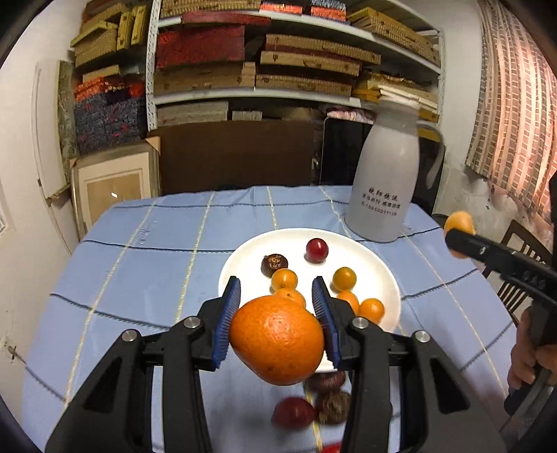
### Tell me if the small red tomato seen at <316, 249> is wider than 5 cm.
Nope.

### Find the real distance, not the image one, between the white plate seen at <376, 280> and the small red tomato seen at <316, 249>. Tell me briefly.
Close to 11.2 cm.

